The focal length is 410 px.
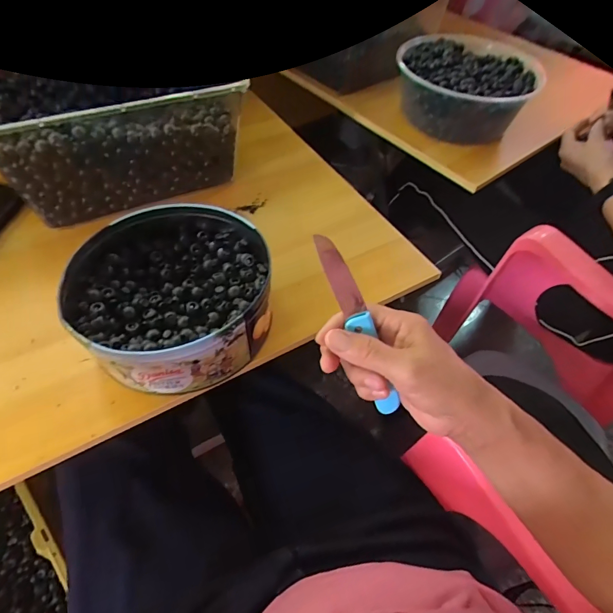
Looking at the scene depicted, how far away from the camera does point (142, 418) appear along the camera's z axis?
37.4 centimetres

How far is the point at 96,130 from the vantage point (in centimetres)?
44.0

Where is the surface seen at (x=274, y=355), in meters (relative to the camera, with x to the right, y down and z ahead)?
(-0.034, 0.052, 0.435)

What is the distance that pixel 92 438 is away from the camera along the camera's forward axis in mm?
358

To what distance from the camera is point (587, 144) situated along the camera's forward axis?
2.238 ft

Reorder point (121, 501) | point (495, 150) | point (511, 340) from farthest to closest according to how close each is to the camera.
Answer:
point (511, 340) → point (495, 150) → point (121, 501)

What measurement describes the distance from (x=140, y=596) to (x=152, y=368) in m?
0.214

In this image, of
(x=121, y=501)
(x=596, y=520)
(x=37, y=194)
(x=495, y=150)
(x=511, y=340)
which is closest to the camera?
(x=596, y=520)

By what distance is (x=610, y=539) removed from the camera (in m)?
0.282

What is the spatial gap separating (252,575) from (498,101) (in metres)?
0.704

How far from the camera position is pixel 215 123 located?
51.9 cm

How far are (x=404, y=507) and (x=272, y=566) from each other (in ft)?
0.530

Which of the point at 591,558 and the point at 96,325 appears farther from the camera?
the point at 96,325

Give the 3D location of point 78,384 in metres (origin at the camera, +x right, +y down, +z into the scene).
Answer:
(-0.219, 0.075, 0.388)

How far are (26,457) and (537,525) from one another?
0.419 m

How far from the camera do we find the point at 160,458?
0.435m

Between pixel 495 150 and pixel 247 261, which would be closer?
pixel 247 261

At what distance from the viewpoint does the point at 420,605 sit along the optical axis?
311 mm

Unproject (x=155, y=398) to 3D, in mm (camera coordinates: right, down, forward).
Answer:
(-142, 87, 380)

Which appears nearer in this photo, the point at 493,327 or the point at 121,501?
the point at 121,501

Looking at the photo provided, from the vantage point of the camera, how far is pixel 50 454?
35.0 centimetres

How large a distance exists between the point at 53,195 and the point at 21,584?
58.3 cm

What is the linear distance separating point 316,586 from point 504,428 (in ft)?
0.697
